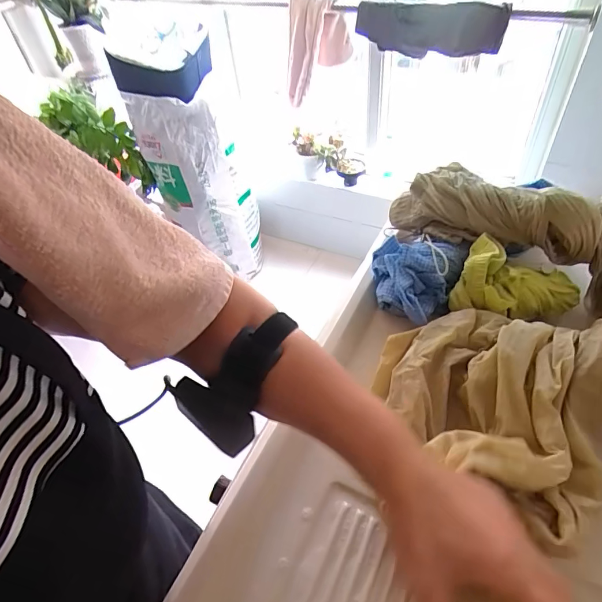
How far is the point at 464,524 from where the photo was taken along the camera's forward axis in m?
0.26

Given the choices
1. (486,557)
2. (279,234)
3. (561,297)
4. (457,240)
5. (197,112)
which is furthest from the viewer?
(279,234)

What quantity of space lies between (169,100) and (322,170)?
0.61 m

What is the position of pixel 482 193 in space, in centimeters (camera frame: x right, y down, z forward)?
(22.0, -12.9, 50.2)

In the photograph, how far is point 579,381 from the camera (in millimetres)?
378

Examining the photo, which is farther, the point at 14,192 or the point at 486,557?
the point at 486,557

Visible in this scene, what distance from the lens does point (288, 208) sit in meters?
1.97

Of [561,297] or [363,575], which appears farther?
[561,297]

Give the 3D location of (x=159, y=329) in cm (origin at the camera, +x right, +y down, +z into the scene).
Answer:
(-8.6, 1.7, 25.8)

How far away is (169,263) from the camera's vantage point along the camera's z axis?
268 millimetres

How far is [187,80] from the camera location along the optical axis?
4.436 ft

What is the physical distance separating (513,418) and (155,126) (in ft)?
4.73

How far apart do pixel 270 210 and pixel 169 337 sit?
1806mm

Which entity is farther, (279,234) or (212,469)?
(279,234)

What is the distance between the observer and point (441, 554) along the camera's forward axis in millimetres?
261

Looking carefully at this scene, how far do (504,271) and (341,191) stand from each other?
1.40 metres

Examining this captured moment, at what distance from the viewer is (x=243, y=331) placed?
321mm

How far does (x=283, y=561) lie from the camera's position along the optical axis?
0.35 metres

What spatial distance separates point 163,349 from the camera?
27.4cm

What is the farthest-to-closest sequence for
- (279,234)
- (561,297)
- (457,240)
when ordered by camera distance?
(279,234)
(457,240)
(561,297)

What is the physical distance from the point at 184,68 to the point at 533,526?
1.47 metres

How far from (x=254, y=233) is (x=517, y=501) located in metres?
1.74

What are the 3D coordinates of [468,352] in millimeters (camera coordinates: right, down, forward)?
(174, 53, 427)
